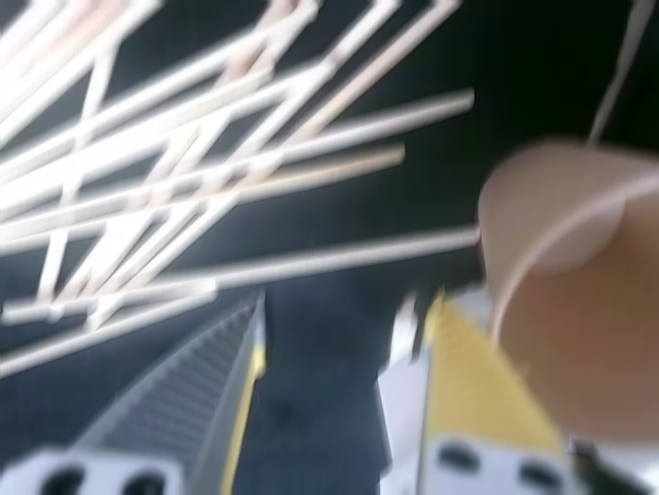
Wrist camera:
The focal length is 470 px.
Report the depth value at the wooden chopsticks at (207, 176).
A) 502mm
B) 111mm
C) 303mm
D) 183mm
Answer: D
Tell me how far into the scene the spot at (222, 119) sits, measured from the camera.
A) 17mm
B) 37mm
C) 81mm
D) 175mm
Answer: D
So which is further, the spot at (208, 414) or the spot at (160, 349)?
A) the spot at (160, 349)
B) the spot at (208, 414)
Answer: A
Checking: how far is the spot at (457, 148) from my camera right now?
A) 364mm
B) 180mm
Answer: B
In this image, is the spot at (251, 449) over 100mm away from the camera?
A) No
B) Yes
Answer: B
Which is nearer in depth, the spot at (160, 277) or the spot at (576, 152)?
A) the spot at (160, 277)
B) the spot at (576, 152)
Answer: B
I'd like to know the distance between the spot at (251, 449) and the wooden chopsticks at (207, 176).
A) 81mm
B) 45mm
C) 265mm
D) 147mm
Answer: D
